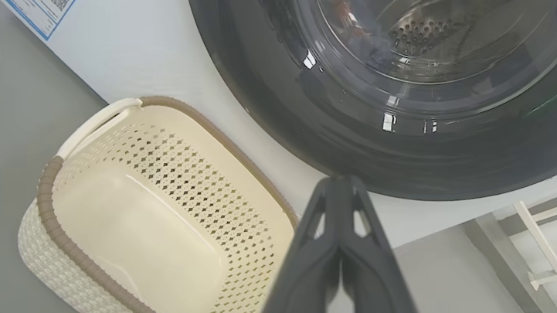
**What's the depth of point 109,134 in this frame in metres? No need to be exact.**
Around 0.47 metres

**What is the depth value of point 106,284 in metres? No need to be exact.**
Around 0.36 metres

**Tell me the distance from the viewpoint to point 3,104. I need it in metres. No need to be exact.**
Around 0.50 metres

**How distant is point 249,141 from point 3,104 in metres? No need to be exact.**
Around 0.29 metres

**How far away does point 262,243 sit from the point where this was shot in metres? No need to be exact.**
Around 0.58 metres

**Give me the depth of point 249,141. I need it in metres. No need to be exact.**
Around 0.53 metres

